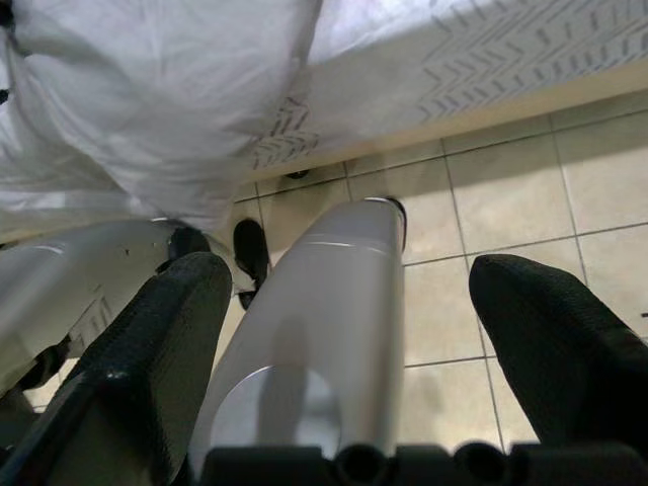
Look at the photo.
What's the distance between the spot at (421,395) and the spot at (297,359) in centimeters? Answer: 62.9 cm
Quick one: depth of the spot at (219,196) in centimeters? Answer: 41.7 cm
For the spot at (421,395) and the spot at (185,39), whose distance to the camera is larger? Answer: the spot at (421,395)
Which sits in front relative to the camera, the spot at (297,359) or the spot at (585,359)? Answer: the spot at (585,359)
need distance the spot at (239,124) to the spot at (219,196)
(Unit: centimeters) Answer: 9.9 cm
